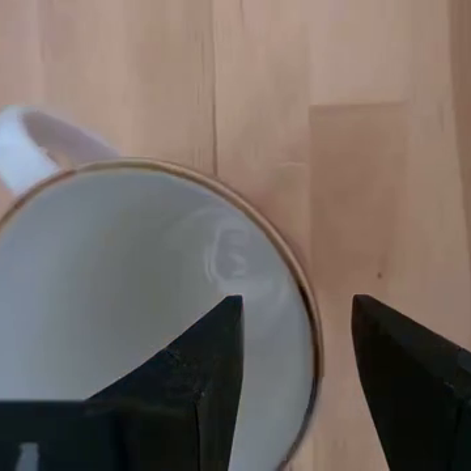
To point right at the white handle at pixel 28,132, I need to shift 7.7 centimetres left and 4.1 centimetres up.
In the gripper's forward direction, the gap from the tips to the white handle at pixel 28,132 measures 2.7 centimetres.
